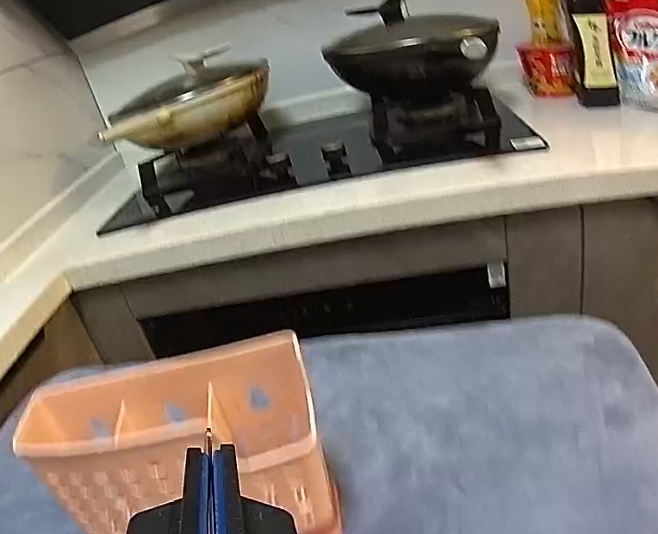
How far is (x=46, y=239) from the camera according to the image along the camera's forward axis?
3.054ft

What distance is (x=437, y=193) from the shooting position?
690 mm

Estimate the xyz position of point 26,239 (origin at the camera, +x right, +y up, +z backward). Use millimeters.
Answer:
(-552, 64, -874)

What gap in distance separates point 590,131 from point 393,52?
13.55 inches

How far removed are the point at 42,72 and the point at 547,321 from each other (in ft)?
3.60

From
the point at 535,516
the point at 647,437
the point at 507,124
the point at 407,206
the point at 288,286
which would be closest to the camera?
the point at 535,516

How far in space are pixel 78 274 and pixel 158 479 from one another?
590mm

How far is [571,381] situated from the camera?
1.413 ft

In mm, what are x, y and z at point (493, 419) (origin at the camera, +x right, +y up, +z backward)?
(140, -120, -415)

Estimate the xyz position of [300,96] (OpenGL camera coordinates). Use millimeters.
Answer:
(-55, 400, -1215)

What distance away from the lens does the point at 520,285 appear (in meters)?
0.76

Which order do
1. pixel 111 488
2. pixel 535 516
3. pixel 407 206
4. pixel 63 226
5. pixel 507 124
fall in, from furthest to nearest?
pixel 63 226 → pixel 507 124 → pixel 407 206 → pixel 535 516 → pixel 111 488

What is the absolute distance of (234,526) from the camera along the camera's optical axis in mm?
86

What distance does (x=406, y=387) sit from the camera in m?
0.47

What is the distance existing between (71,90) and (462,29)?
2.922 feet

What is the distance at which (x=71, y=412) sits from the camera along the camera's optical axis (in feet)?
1.06

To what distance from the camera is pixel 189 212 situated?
0.83 meters

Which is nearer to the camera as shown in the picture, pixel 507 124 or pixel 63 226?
pixel 507 124

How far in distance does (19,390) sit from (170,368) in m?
0.46

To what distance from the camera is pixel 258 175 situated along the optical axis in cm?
90.3

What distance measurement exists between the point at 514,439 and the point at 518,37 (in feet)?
3.34

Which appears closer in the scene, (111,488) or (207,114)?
(111,488)

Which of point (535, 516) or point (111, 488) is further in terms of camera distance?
point (535, 516)
